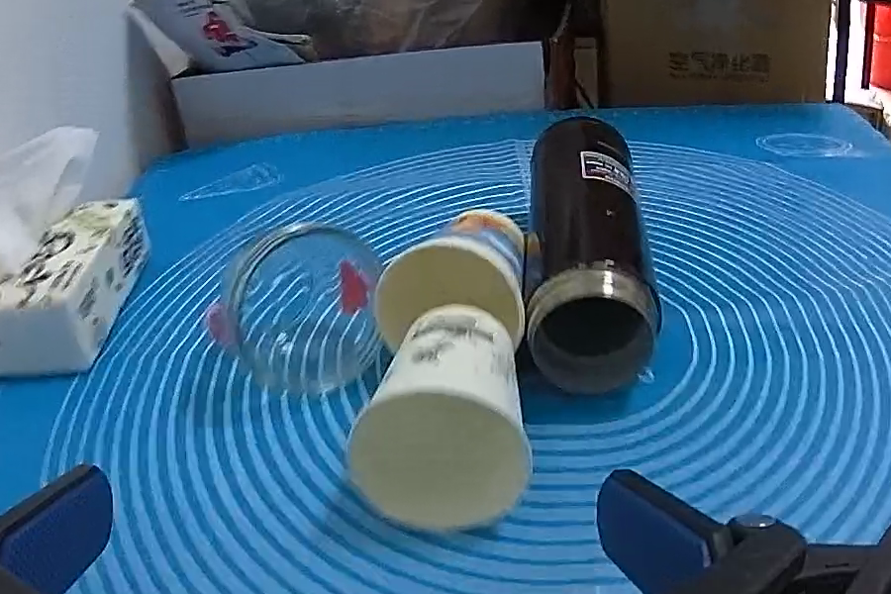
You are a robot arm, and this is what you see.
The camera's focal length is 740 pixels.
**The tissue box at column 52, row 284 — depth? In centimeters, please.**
around 40.1cm

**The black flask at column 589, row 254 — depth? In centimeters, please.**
around 32.8cm

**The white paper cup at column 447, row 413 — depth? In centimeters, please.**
around 26.4cm

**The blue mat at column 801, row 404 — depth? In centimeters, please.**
around 30.5cm

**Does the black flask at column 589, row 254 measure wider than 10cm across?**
no

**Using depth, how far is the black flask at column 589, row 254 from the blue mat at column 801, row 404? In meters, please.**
around 0.128m

